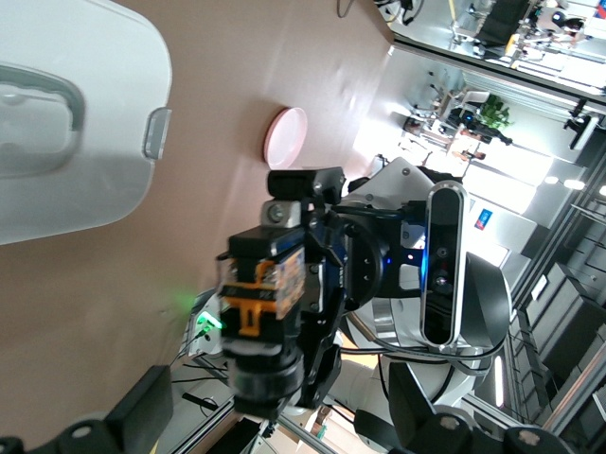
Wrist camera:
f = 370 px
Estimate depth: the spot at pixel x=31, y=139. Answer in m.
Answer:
about 0.317 m
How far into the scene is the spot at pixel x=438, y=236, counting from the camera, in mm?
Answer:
about 247 mm
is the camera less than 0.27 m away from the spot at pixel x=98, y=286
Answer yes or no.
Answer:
no
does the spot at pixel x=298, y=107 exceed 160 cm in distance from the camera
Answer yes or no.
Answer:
no
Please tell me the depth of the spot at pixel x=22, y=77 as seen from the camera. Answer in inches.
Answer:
about 11.6 in
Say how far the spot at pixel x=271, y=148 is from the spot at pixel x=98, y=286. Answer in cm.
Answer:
about 48.6 cm
